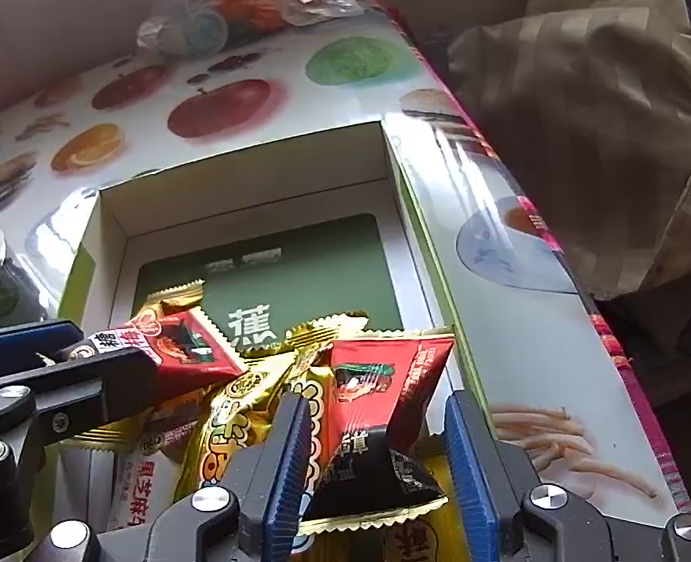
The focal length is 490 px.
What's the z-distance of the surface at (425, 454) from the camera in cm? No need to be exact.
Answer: Approximately 13 centimeters.
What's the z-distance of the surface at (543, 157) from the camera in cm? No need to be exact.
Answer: Approximately 48 centimeters.
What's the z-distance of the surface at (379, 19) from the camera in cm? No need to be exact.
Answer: Approximately 41 centimeters.
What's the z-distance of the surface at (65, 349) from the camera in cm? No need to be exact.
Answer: Approximately 14 centimeters.
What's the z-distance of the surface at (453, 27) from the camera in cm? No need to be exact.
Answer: Approximately 56 centimeters.
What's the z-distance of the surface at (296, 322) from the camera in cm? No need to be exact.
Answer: Approximately 19 centimeters.
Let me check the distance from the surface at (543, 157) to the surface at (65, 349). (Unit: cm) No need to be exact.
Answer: roughly 49 centimeters
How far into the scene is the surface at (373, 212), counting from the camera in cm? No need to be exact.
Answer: It's 22 centimeters away.
